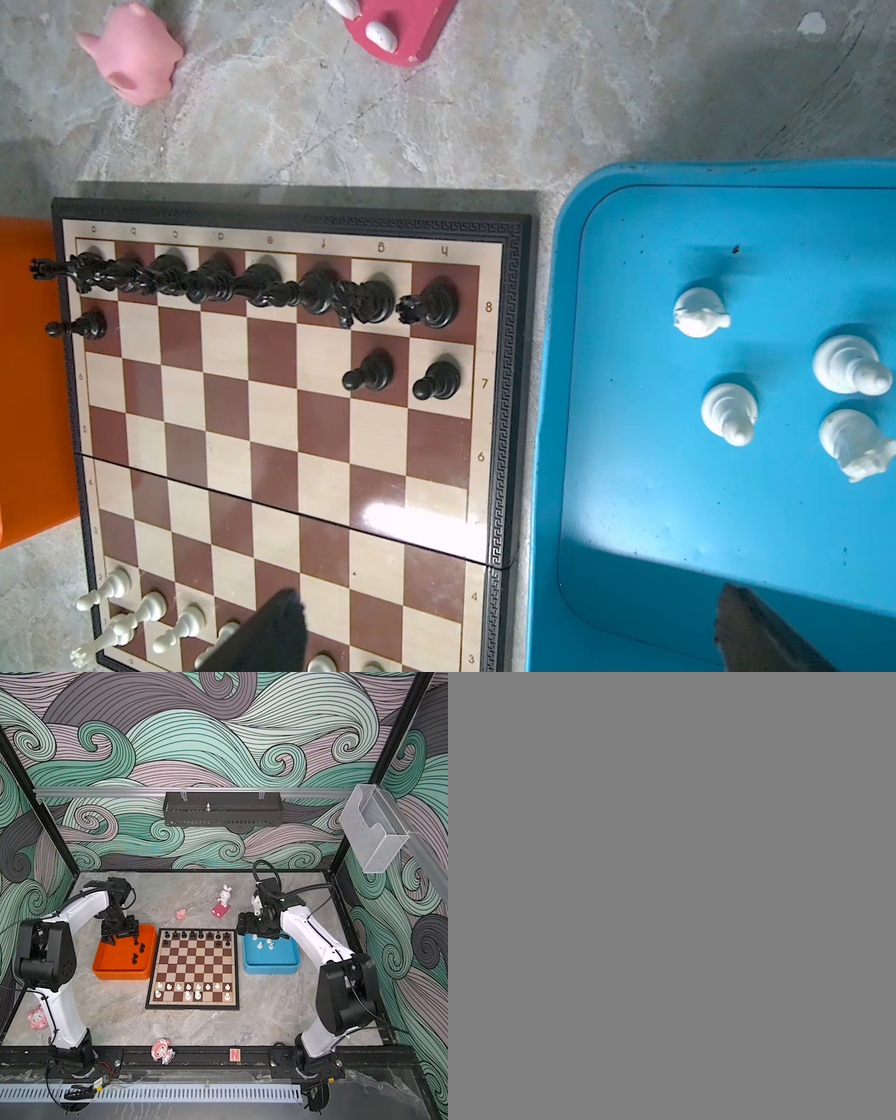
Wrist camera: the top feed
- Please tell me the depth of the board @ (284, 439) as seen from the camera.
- 10.0 inches.
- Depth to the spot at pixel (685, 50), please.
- 6.7 inches.
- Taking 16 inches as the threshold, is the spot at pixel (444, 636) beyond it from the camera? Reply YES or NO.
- NO.
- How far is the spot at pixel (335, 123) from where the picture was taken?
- 9.4 inches.
